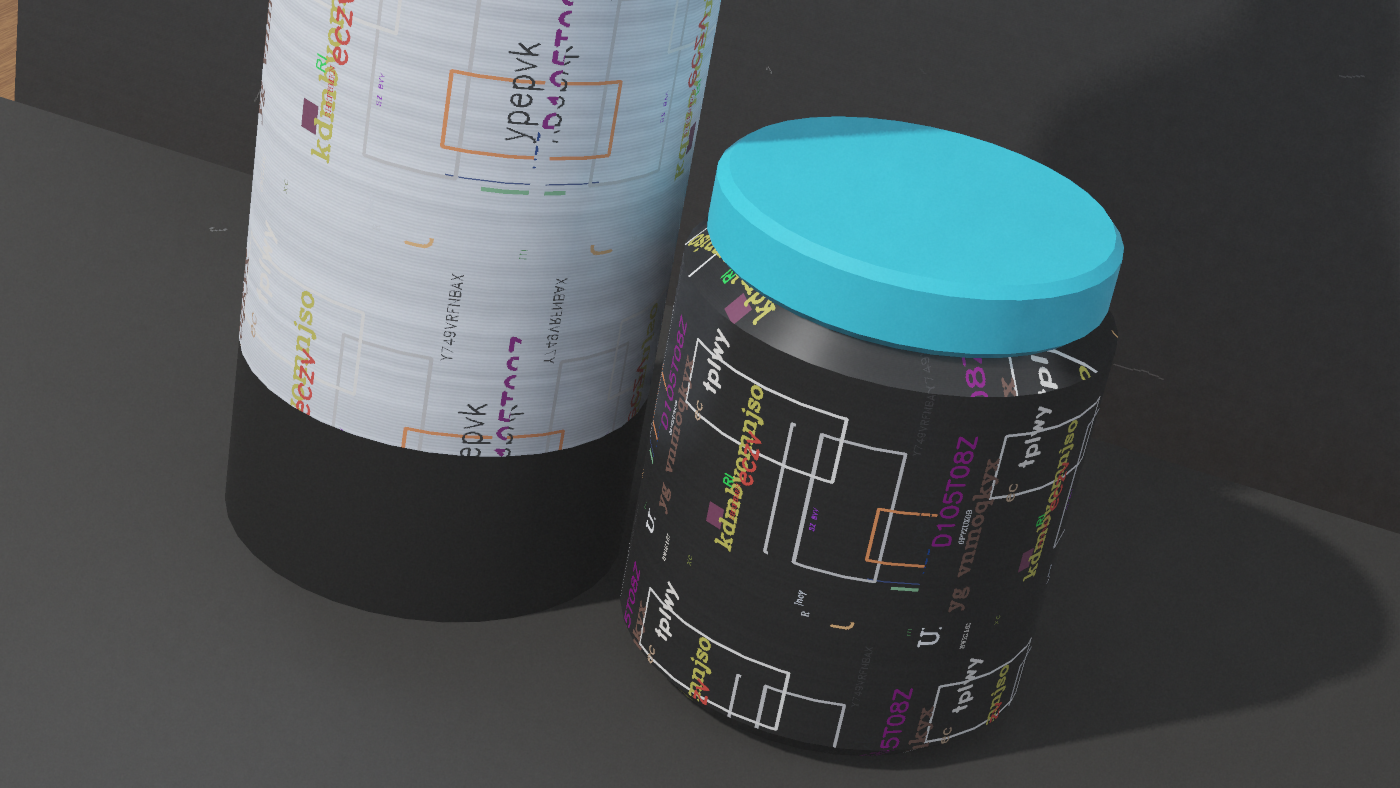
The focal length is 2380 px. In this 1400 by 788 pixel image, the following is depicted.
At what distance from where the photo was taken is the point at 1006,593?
0.460 meters

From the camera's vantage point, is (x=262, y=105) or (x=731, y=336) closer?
(x=731, y=336)

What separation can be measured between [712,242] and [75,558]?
14.9 cm

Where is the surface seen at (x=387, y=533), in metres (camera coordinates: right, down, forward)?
(-0.063, 0.028, 0.480)

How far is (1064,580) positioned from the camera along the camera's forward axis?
54.7cm

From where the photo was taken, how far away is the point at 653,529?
0.473 metres

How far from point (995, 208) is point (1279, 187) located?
202 millimetres

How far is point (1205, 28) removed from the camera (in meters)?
0.622

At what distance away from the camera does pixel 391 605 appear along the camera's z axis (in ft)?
1.599

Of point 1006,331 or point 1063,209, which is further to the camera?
point 1063,209

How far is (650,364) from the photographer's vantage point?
49.8 centimetres

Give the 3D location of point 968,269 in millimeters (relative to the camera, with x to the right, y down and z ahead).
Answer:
(48, -22, 429)

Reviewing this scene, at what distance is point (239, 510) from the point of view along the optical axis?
1.648 ft

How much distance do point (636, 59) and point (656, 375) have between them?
0.170 m

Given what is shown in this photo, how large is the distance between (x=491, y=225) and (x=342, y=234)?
0.030 metres

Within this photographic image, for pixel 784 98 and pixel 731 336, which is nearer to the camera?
pixel 731 336

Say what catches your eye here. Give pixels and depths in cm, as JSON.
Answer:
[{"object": "jar", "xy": [869, 432], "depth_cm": 43.2}]

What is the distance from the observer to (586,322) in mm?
467
